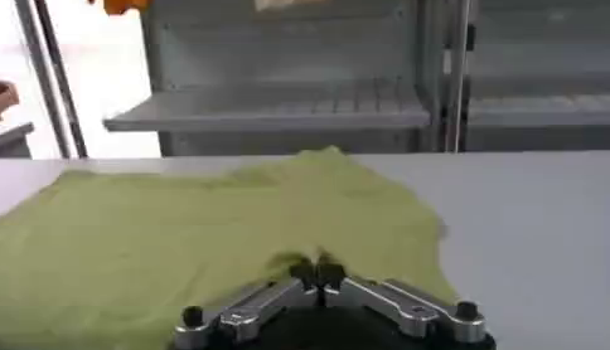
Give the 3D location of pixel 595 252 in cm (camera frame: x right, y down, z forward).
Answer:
(26.4, 7.0, 37.3)

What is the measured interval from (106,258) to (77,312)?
7.9 cm

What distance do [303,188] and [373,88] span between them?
857 millimetres

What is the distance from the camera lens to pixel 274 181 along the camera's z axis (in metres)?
0.555

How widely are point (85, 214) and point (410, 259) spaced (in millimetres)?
385

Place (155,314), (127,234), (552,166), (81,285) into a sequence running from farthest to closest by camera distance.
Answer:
(552,166) → (127,234) → (81,285) → (155,314)

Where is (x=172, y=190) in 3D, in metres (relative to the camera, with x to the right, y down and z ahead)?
(-0.176, 0.021, 0.552)

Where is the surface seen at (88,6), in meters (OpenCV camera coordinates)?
(-0.881, -0.683, 1.701)

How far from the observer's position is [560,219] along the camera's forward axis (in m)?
0.427

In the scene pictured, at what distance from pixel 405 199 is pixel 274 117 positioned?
27.00 inches

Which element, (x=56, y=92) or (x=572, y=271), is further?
(x=56, y=92)

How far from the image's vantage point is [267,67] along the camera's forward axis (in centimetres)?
142.7

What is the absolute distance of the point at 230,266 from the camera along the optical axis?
1.271 ft

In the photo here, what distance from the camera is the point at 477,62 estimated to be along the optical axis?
4.313 ft

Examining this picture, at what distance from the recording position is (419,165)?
581 mm

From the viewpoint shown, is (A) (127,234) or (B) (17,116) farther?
(B) (17,116)

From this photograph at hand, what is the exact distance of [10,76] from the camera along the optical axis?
1.914m

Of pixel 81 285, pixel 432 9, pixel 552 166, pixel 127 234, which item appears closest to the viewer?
pixel 81 285

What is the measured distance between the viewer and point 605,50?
1250mm

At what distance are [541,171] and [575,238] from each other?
0.165 metres

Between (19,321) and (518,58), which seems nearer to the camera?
(19,321)

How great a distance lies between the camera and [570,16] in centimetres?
122.8

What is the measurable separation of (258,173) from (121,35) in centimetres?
145.1
